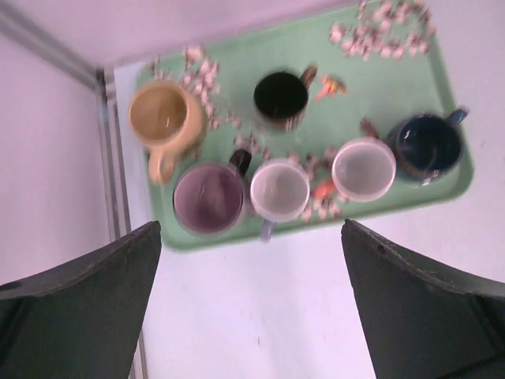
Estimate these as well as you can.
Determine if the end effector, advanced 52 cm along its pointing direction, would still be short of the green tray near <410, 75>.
No
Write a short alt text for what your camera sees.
Several mugs in different colours sit on a green floral tray on a white surface, with two dark gripper fingers in the foreground.
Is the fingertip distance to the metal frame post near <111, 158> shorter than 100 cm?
Yes
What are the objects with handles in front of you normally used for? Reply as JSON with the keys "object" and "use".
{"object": "mug", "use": "holding drinks such as coffee or tea"}
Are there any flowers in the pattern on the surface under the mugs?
Yes, it has clusters of pink flowers on it.
